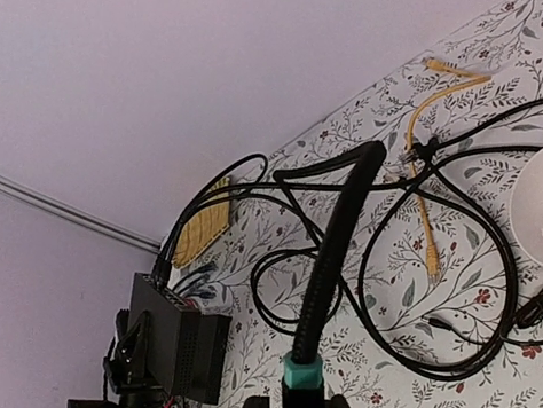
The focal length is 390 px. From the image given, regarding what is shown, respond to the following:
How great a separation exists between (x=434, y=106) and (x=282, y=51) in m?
0.242

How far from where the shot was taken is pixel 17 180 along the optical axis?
0.857 m

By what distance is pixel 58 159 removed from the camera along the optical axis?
793 mm

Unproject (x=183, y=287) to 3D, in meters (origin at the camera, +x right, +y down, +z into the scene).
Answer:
(-0.193, 0.181, 0.830)

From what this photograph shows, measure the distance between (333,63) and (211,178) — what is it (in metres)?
0.387

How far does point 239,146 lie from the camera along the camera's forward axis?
755 mm

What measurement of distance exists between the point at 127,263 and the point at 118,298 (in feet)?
0.354

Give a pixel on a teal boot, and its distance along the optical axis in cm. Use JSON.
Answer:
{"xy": [303, 387], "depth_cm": 8.0}

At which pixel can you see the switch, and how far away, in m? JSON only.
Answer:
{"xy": [170, 334], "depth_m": 0.392}

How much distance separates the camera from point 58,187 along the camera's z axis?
881 millimetres

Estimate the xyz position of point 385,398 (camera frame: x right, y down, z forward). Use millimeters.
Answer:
(123, 213, 379)

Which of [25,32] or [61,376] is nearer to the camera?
[25,32]

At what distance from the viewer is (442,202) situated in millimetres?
419

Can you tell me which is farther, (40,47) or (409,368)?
(40,47)

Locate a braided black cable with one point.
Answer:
(338, 225)

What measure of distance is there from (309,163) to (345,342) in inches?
12.42

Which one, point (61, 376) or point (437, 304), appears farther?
point (61, 376)

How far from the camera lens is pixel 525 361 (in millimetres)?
282

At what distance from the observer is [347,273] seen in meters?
0.499

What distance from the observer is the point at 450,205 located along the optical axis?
0.408 metres
